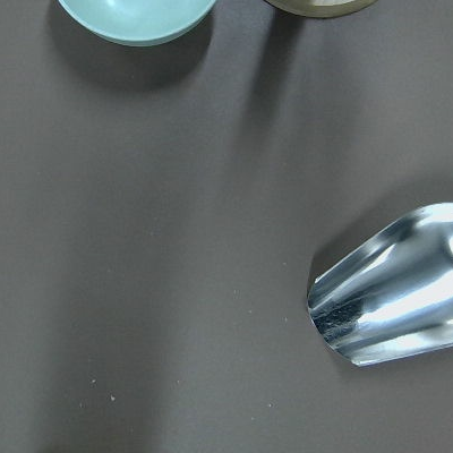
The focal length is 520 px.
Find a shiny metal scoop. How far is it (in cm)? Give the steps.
Position in the image: (439, 280)
Edges: (412, 212), (446, 347)
Size in pixels = sqrt((446 - 412)^2 + (347 - 212)^2) = 139 px
Physical size ≈ 10.0 cm
Distance = focal length * physical size / size in pixels = 520 * 10.0 / 139 = 37.4 cm
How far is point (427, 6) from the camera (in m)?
0.423
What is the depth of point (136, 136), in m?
0.418
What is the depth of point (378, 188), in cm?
40.9
